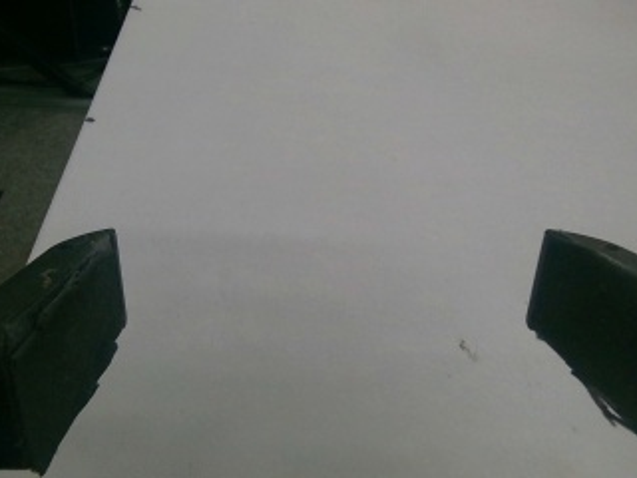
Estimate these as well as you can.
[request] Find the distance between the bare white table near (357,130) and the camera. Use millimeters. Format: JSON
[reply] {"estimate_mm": 234}
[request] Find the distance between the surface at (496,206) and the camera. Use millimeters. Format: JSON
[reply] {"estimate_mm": 215}
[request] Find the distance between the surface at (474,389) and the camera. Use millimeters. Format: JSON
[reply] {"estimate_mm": 150}
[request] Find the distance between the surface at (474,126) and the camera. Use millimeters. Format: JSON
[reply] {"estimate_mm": 257}
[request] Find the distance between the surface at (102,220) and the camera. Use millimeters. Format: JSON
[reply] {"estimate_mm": 165}
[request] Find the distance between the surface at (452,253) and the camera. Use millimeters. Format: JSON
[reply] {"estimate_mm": 189}
